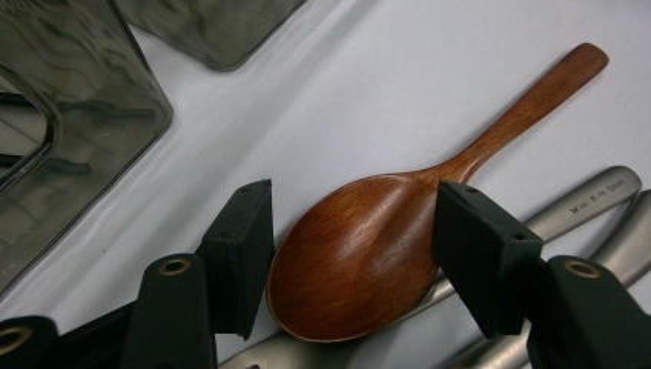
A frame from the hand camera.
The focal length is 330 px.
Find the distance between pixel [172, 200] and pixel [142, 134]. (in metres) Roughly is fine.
0.03
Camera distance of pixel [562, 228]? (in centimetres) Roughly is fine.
12
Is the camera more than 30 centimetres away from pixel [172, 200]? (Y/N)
N.
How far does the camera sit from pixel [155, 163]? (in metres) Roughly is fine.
0.13
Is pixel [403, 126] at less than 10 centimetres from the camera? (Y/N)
N.
